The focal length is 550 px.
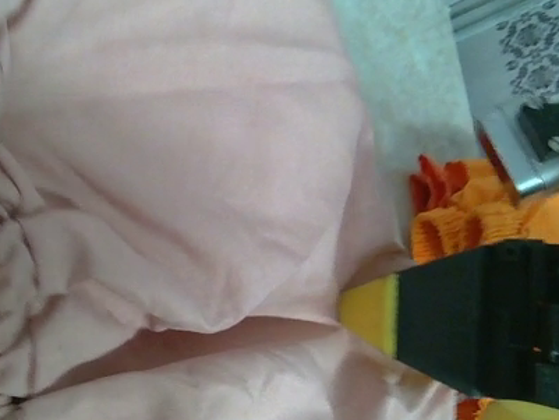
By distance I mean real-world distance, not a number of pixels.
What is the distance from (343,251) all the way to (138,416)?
13.2 cm

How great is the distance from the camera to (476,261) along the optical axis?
0.223 metres

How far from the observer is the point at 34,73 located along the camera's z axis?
0.188 metres

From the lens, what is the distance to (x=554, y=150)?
225 millimetres

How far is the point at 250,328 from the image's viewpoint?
0.821ft

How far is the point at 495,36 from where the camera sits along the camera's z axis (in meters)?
0.771

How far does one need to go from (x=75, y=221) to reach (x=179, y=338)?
6.9cm

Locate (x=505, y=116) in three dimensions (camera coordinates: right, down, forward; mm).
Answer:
(91, -38, 235)

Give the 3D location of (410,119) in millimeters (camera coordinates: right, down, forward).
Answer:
(118, -82, 520)

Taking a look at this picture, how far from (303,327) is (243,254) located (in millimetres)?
67

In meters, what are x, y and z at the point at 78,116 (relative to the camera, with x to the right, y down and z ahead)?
(-0.073, -0.034, 0.194)

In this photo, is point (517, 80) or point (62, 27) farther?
point (517, 80)

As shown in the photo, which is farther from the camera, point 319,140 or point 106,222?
point 319,140

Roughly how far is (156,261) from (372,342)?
102mm

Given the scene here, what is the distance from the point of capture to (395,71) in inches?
20.46

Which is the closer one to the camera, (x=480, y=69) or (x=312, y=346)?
(x=312, y=346)

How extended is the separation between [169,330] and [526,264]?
14.1 cm

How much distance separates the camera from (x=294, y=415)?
0.260 metres

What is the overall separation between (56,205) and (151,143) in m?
0.043

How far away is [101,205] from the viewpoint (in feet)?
0.641

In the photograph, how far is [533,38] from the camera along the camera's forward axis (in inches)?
29.19

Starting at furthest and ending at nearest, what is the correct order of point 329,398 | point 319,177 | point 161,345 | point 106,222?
1. point 329,398
2. point 319,177
3. point 161,345
4. point 106,222

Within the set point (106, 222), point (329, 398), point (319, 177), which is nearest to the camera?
point (106, 222)
